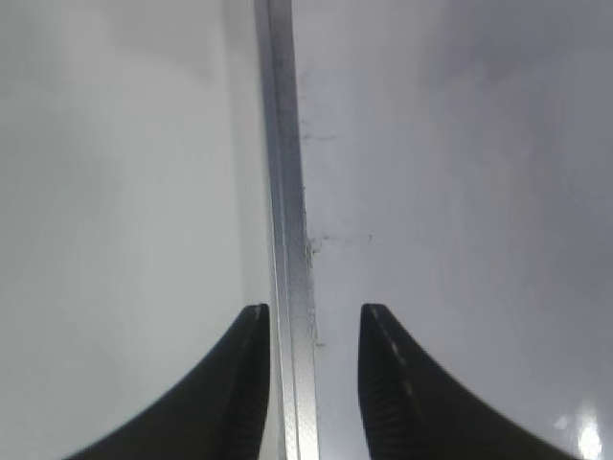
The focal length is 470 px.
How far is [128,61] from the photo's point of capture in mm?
228

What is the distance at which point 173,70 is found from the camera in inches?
9.10

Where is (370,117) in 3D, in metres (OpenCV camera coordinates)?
(0.033, -0.050, 0.244)

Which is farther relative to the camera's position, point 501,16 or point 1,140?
point 501,16

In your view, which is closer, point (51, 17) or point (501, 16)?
point (51, 17)

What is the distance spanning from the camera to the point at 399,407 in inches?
3.06

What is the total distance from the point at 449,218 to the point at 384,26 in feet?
0.345

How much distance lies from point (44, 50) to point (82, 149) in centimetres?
4.8

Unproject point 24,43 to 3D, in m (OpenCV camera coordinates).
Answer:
(-0.132, -0.080, 0.222)

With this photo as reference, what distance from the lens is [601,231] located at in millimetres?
265

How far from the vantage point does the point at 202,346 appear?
0.796ft

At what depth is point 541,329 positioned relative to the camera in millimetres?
265

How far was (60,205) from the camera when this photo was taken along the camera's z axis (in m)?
0.229

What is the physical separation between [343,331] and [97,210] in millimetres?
139

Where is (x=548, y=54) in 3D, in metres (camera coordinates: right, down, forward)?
(0.129, -0.085, 0.253)

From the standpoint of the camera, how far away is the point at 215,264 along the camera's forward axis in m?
0.240

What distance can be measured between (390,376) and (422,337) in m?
0.182

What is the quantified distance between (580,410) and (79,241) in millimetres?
288

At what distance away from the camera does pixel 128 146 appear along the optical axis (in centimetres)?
23.1

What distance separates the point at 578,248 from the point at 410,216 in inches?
3.86
